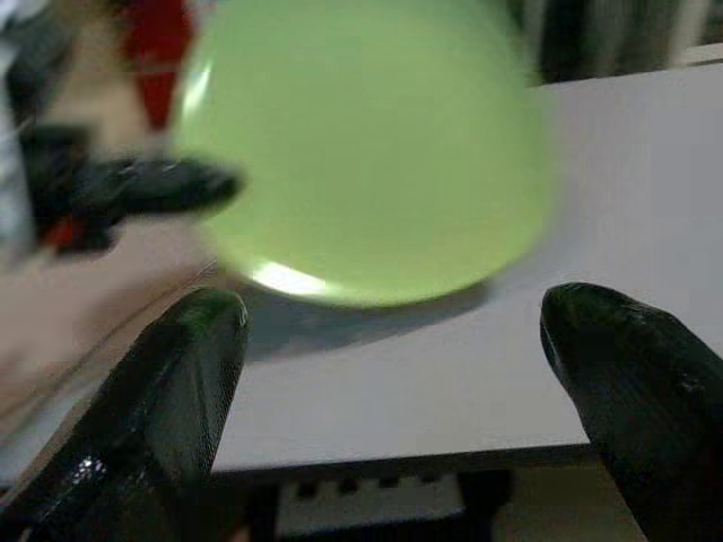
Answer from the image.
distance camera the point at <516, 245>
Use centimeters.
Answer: 29.4
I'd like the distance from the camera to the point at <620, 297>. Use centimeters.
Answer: 8.3
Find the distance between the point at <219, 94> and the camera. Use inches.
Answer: 10.5
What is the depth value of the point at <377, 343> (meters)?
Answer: 0.269
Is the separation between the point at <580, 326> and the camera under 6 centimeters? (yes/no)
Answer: No.
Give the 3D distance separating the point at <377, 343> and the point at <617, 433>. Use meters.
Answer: 0.196
